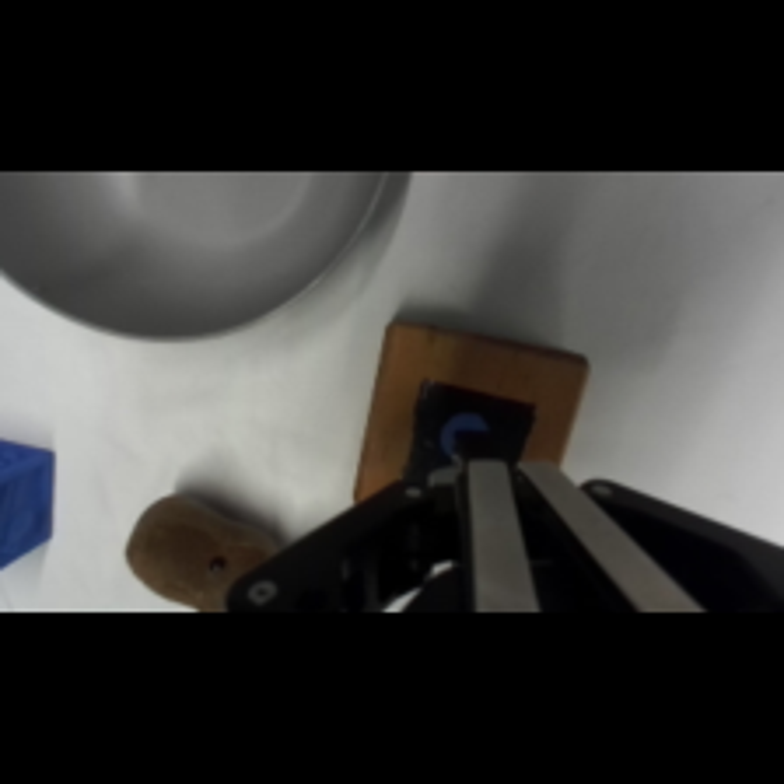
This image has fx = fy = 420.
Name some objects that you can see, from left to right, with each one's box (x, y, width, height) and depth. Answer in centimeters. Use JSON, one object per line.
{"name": "blue plastic block", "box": [0, 441, 56, 129], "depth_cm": 22.4}
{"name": "gray metal bowl", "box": [0, 172, 388, 168], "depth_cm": 19.7}
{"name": "wooden block", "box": [357, 326, 231, 174], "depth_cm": 17.9}

